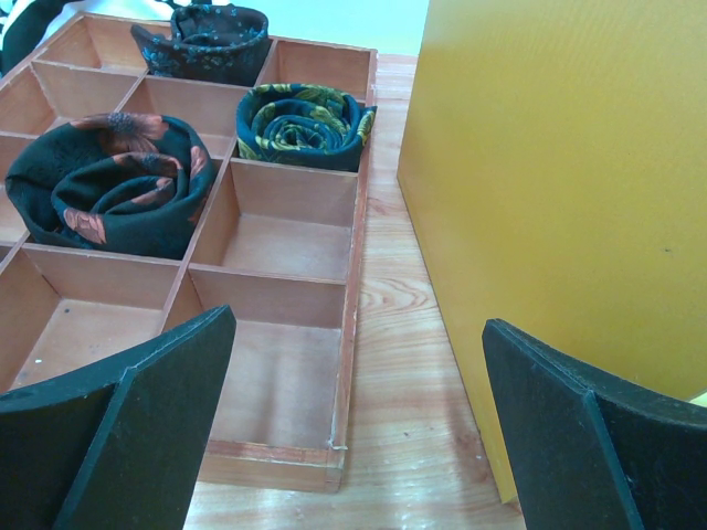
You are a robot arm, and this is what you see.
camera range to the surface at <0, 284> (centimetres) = 20.5
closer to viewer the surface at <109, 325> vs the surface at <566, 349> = surface at <566, 349>
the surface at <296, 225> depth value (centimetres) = 30.2
